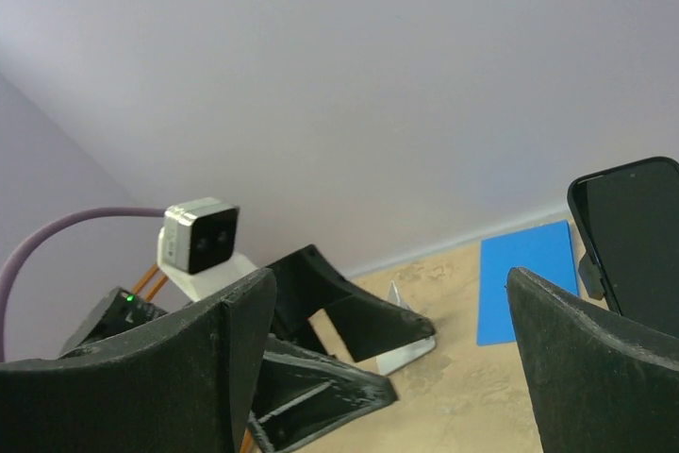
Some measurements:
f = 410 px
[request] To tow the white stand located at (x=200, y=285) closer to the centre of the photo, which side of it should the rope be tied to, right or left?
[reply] right
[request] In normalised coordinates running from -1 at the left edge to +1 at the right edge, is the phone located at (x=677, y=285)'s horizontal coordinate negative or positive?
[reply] positive
